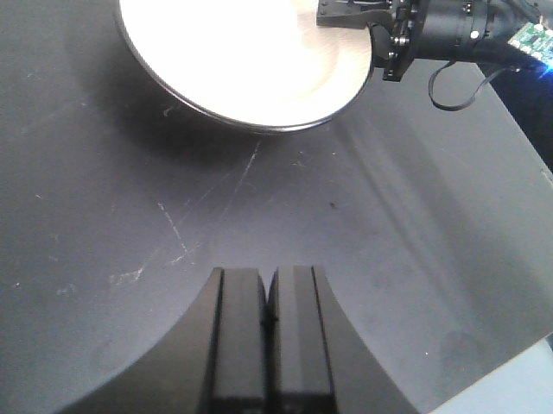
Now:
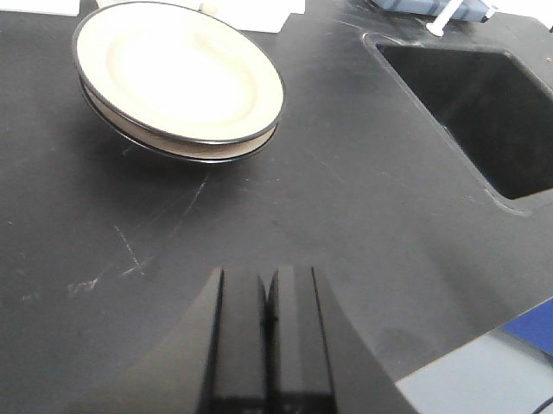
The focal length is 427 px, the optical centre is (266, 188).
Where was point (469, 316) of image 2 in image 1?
[529, 318]
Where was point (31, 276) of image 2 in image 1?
[67, 264]
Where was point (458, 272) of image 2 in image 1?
[518, 267]
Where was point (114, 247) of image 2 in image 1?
[159, 230]
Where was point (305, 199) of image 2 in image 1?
[362, 178]
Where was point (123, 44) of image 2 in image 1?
out of view
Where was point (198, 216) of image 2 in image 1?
[249, 194]
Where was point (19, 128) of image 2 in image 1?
[43, 75]
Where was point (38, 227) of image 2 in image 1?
[72, 202]
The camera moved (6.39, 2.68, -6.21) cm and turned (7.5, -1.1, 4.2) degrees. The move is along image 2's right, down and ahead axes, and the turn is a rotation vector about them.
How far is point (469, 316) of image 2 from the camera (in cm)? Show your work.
Same point in image 1: (529, 318)
Lens distortion: small
Corrected for the turn = (529, 318) rotated by (-7.5, 1.1, -4.2) degrees = (565, 362)
Parallax in x = 565 - 469 = 96 px
Pixels from centre = 565 - 266 = 299 px
Depth = (focal length · move right - pixels from centre · move ahead) / parallax = (427 · 6.39 - 299 · (-6.21)) / 96 = (2728.53 - (-1856.79)) / 96 = 4585.32 / 96 = 47.8 cm
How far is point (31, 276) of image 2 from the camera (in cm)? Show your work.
Same point in image 1: (67, 264)
Lens distortion: small
Corrected for the turn = (67, 264) rotated by (-7.5, 1.1, -4.2) degrees = (78, 337)
Parallax in y = 337 - 276 = 61 px
Pixels from centre = 337 - 188 = 149 px
Depth = (focal length · move down - pixels from centre · move ahead) / parallax = (427 · 2.68 - 149 · (-6.21)) / 61 = (1144.36 - (-925.29)) / 61 = 2069.65 / 61 = 33.9 cm
